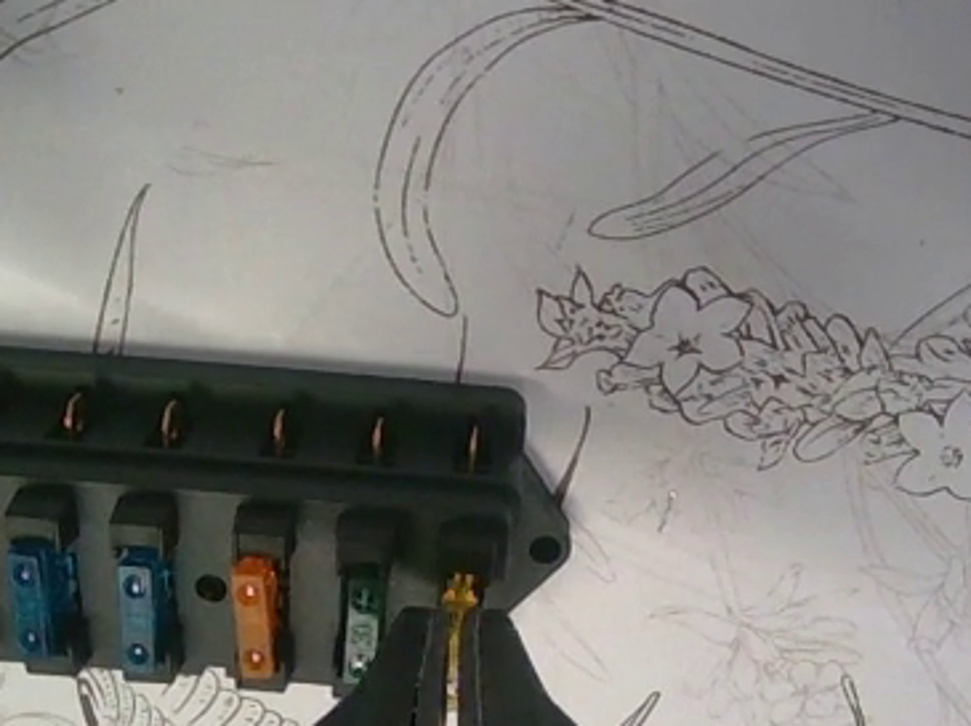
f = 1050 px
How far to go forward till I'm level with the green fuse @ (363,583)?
11 mm
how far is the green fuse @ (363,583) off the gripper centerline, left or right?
9 mm to the left
